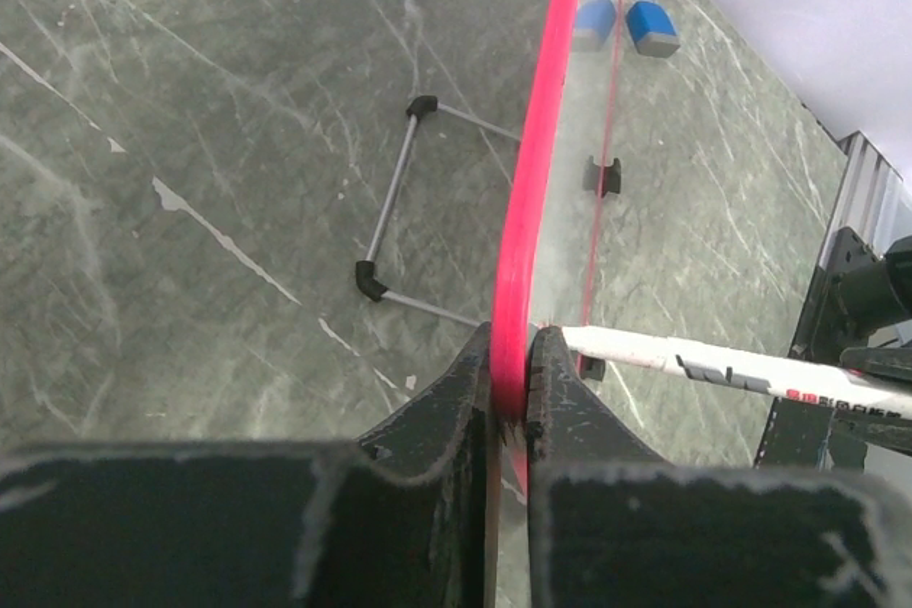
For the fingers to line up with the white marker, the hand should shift seven centimetres right.
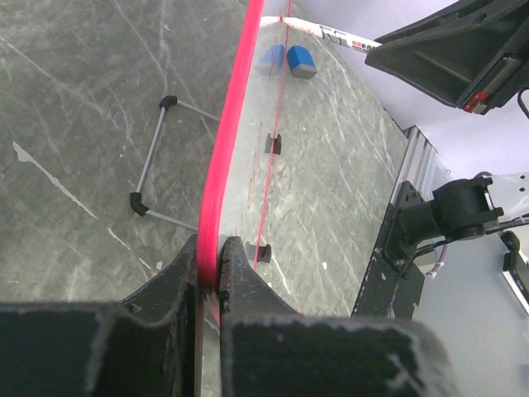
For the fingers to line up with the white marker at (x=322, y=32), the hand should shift eight centimetres right.
